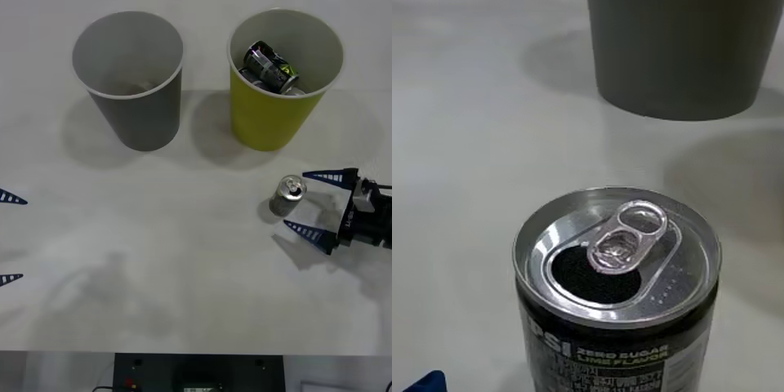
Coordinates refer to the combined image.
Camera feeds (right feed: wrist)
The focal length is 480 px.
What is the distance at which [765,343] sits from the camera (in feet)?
0.719

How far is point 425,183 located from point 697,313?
26.9 centimetres

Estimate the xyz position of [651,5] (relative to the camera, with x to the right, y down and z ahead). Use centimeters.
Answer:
(4.8, -14.1, 36.7)

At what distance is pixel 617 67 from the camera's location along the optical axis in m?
0.420

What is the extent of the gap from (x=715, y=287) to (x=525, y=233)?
0.050 meters

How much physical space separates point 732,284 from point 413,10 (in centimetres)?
63.5

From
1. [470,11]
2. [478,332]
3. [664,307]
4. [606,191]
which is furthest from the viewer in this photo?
[470,11]

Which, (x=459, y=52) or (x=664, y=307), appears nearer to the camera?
(x=664, y=307)

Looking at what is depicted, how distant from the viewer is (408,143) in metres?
0.383

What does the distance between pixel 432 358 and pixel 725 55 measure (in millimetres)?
308

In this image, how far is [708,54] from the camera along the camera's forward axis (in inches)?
14.94

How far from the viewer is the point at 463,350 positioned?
21.8 cm

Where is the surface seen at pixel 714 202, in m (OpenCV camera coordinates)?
(0.085, 0.005, 0.317)

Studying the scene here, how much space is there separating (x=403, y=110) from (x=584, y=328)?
0.381 metres

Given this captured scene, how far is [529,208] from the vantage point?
0.313 metres

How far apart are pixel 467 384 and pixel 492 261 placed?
3.16 inches

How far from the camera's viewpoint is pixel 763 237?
0.935 ft

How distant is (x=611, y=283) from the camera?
4.34 inches

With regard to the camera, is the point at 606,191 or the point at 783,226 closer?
the point at 606,191

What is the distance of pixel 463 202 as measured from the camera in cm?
31.8

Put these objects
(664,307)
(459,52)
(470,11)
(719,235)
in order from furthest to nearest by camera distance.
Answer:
(470,11) > (459,52) > (719,235) > (664,307)

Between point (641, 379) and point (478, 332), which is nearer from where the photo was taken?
point (641, 379)

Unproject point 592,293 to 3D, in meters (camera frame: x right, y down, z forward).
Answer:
(0.001, 0.022, 0.108)
